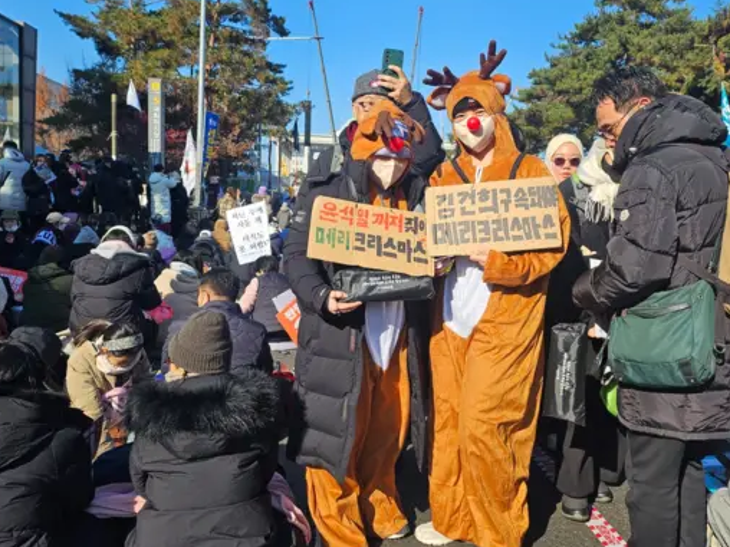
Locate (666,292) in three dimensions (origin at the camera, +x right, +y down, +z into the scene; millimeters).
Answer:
(1063, 66, 2358)

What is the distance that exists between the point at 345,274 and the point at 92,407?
83.0 inches

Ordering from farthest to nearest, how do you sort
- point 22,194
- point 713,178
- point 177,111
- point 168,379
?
1. point 177,111
2. point 22,194
3. point 168,379
4. point 713,178

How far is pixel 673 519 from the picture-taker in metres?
2.47

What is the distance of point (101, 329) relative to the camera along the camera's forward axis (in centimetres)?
430

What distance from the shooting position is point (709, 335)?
7.45 ft

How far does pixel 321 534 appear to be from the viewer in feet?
10.0

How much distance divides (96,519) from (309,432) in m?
0.93

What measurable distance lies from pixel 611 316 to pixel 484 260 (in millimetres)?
547

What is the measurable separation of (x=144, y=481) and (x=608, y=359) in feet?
6.01

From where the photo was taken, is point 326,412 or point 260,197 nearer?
point 326,412

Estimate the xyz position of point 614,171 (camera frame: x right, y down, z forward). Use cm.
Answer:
(104, -42, 278)

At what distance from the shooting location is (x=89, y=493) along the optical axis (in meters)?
2.81

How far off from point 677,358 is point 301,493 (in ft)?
7.46

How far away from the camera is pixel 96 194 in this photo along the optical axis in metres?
13.3

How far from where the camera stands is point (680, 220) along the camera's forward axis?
230 cm

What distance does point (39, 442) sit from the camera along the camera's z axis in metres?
2.56

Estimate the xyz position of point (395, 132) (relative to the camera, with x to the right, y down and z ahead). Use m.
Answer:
(0.13, -0.60, 2.88)

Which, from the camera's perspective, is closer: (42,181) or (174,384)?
(174,384)

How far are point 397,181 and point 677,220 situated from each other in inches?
47.7

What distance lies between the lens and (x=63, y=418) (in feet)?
8.85

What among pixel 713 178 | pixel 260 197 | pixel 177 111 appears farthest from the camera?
pixel 177 111
